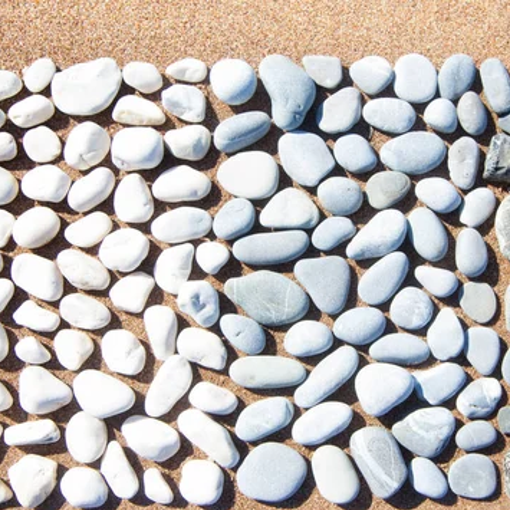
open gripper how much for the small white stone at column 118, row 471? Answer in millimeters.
Best guess: 19 mm.

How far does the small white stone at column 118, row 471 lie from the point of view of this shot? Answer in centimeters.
Depth: 53.8 cm.

